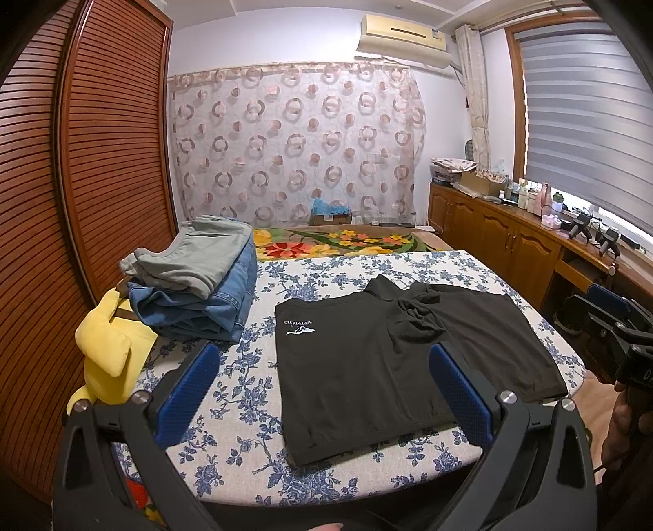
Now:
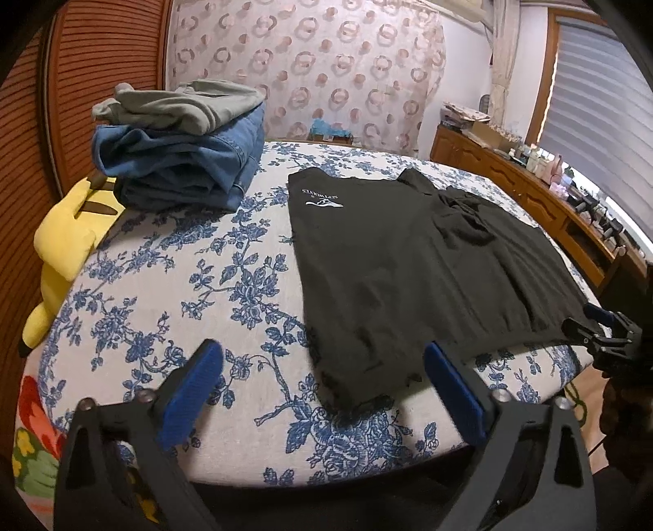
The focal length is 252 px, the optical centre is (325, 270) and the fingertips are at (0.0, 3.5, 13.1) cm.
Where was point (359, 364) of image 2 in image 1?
[305, 444]
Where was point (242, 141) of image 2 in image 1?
[235, 291]
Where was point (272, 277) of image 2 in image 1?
[263, 393]
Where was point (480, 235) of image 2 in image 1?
[427, 334]
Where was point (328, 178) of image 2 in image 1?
[306, 304]
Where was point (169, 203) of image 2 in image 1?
[191, 337]
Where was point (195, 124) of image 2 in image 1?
[200, 293]
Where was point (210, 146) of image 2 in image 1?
[213, 303]
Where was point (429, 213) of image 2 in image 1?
[384, 321]
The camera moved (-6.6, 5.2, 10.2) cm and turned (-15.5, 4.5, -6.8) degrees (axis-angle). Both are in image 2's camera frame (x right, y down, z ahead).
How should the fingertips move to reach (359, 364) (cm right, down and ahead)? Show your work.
Same point in image 1: (305, 444)
Lens distortion: too large to triangulate
Depth by eye ≈ 11.5 cm
Right of the camera ≈ 1.7 cm
Down from the camera ≈ 4.5 cm
Offset = (right, down, depth) - fingertips = (1.7, 4.5, 11.5) - (0.0, 3.5, 13.1) = (1.7, 1.0, -1.6) cm
If I closed now, would that point be between the fingertips? yes
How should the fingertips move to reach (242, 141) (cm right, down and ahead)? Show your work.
Same point in image 1: (235, 291)
Lens distortion: too large to triangulate
Depth by eye ≈ 21.8 cm
Right of the camera ≈ -8.2 cm
Down from the camera ≈ -12.9 cm
Offset = (right, down, depth) - fingertips = (-8.2, -12.9, 21.8) - (0.0, 3.5, 13.1) = (-8.2, -16.4, 8.7) cm
If I closed now, would that point be between the fingertips? no
